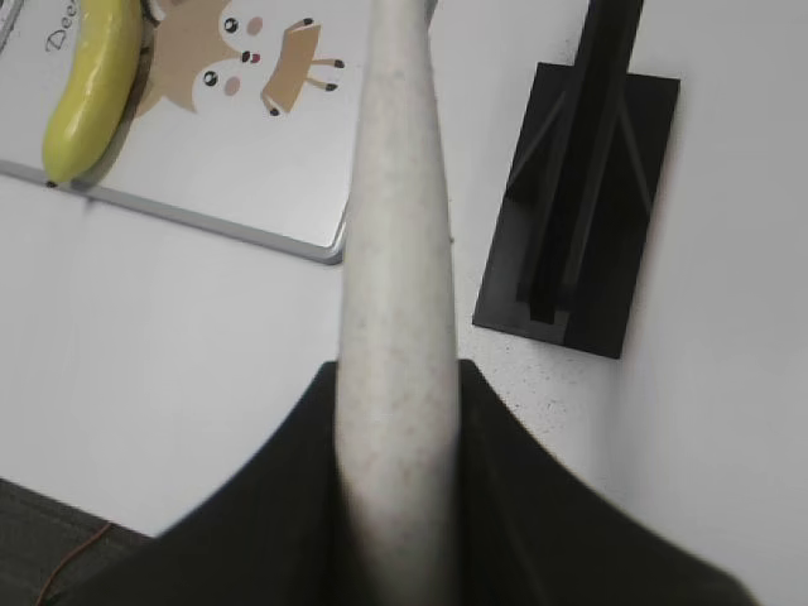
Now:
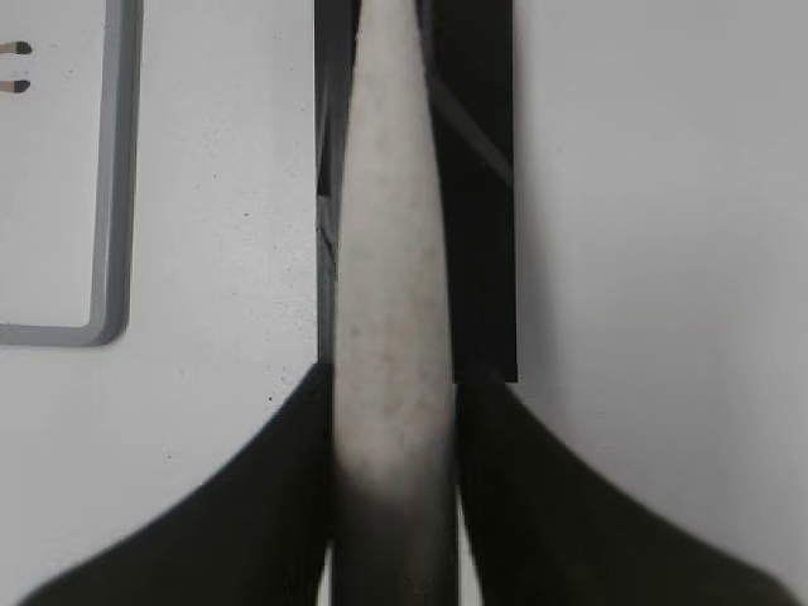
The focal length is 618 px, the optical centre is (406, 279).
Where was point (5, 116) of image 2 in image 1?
[313, 105]
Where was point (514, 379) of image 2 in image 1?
[617, 356]
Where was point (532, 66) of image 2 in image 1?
[684, 138]
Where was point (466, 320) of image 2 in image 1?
[593, 304]
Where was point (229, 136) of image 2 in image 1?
[453, 146]
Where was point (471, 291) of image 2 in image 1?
[602, 284]
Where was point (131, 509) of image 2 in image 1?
hidden
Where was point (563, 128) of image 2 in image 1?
[699, 185]
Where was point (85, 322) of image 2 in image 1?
[328, 244]
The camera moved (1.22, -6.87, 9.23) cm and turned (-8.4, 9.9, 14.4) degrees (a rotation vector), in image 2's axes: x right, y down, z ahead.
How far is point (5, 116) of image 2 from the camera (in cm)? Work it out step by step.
In image 1: (313, 105)
Lens distortion: small
With the camera's turn undone = (313, 105) rotated by (8.4, -9.9, -14.4) degrees = (135, 38)
Disparity in x = 135 − 5 = 130 px
Pixels from centre = 135 − 406 = -271 px
Depth = (focal length × move right − pixels from centre × move ahead) / disparity = (618 × 1.22 − (-271) × 9.23) / 130 = (753.96 − (-2501.33)) / 130 = 3255.29 / 130 = 25.0 cm
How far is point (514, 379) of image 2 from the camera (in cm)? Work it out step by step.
In image 1: (617, 356)
Lens distortion: small
With the camera's turn undone = (617, 356) rotated by (8.4, -9.9, -14.4) degrees = (505, 225)
Disparity in y = 225 − 379 = -154 px
Pixels from centre = 225 − 279 = -54 px
Depth = (focal length × move down − pixels from centre × move ahead) / disparity = (618 × (-6.87) − (-54) × 9.23) / (-154) = (-4245.66 − (-498.42)) / (-154) = -3747.24 / (-154) = 24.3 cm
